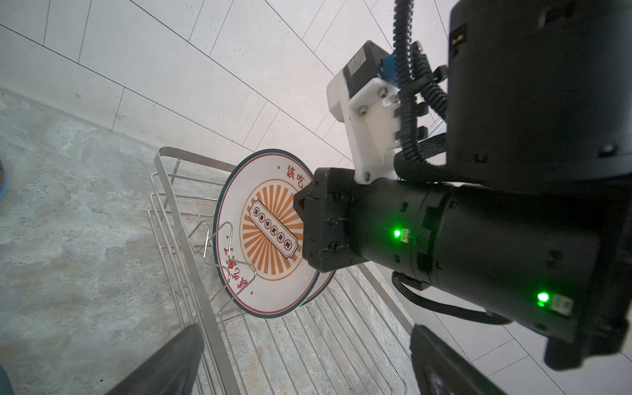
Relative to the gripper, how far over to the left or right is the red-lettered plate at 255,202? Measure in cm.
5.9 cm to the left, roughly.
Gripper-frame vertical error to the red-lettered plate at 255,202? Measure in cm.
You'd move 2.8 cm down.
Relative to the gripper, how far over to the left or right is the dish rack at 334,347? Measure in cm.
5.4 cm to the right, roughly.
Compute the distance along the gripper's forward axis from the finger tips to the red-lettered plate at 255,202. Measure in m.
Something like 0.192 m.
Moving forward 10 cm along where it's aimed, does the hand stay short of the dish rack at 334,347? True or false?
True
